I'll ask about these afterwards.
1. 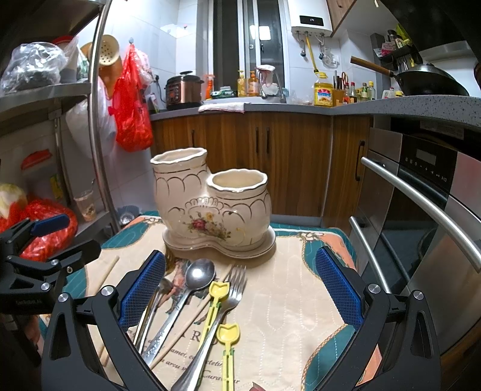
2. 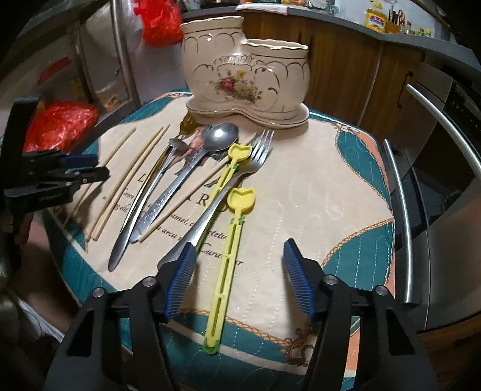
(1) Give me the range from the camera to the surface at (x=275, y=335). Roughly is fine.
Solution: 97 mm or so.
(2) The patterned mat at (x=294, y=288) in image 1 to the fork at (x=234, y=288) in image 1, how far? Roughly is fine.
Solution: I get 77 mm.
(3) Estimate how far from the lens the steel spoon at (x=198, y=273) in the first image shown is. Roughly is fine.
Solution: It's about 227 mm away.
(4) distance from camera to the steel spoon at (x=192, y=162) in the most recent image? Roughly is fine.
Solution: It's roughly 192 mm from the lens.
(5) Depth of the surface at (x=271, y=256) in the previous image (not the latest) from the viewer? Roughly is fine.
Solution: 270 mm, roughly.
